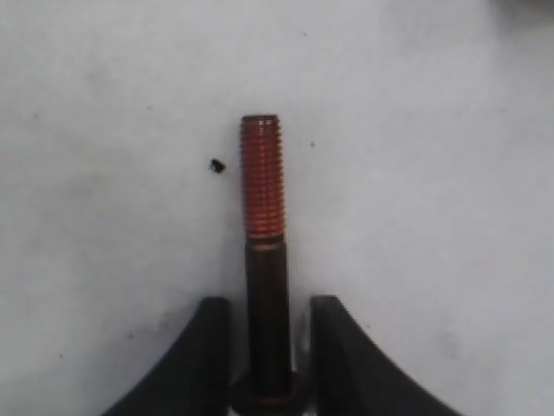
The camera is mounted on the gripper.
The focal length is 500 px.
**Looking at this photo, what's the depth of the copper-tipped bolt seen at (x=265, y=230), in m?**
roughly 0.107 m

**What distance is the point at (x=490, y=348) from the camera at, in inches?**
roughly 6.0 in

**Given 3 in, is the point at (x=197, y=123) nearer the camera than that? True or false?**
false

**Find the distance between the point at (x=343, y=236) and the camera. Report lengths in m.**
roughly 0.125 m

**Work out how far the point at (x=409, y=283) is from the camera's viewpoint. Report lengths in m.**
roughly 0.136 m

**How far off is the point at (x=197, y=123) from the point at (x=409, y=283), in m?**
roughly 0.072 m

